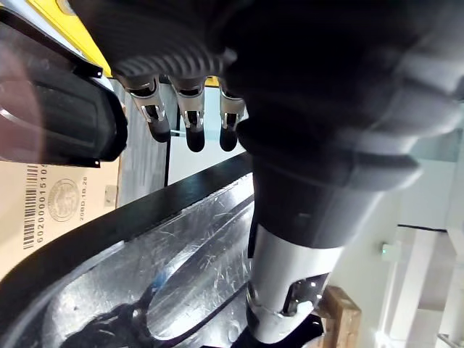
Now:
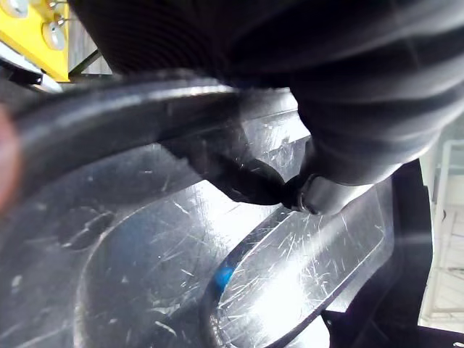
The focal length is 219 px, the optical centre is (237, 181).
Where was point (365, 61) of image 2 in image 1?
on the gripper
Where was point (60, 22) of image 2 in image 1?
hidden
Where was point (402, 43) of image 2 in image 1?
on the gripper
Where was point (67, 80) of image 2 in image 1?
hidden
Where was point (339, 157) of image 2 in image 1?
on the gripper
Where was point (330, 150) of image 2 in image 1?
on the gripper
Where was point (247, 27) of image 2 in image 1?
on the gripper
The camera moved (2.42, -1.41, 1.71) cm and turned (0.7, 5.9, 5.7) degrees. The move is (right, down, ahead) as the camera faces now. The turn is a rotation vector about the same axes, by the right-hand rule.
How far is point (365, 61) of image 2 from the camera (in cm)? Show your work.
In image 1: it moves with the camera, so can't triangulate
Estimated depth ~ 4.2 cm
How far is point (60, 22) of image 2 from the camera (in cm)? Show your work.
In image 1: hidden, so can't triangulate
Estimated depth ~ 83.0 cm
